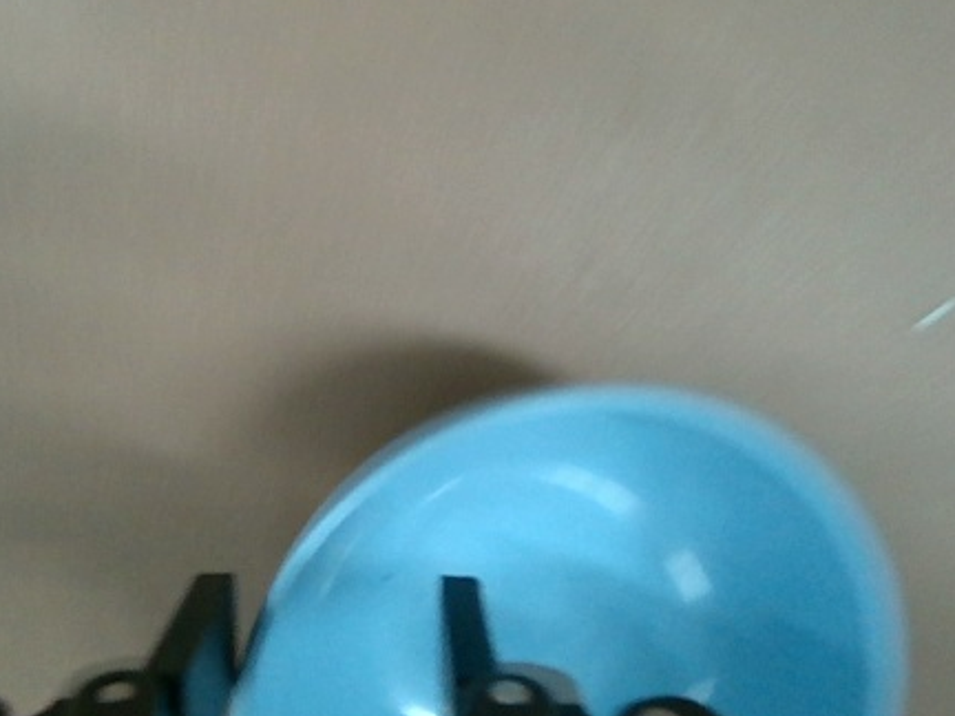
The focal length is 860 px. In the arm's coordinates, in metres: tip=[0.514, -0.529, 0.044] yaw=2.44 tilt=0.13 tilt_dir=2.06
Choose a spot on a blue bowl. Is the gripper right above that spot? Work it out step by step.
Blue bowl: pixel (644, 588)
Going straight down, the gripper lands at: (329, 626)
Error right in the picture ≈ 0.069 m
Error up in the picture ≈ 0.002 m
Picture right, in the arm's axes = (cos(yaw), sin(yaw)) = (cos(2.44), sin(2.44)) = (-0.764, 0.645)
Picture up, in the arm's axes = (-sin(yaw), cos(yaw)) = (-0.645, -0.764)
Move = error right × picture right + error up × picture up = 0.069 × (-0.764, 0.645) + 0.002 × (-0.645, -0.764) = (-0.054, 0.043) m
New position = tip + move = (0.514, -0.529) + (-0.054, 0.043) = (0.460, -0.486) m
Distance to move = √((-0.054)² + 0.043²) = 0.069 m
Lined up (within 0.02 m)? 0.069 ≥ 0.02, so no
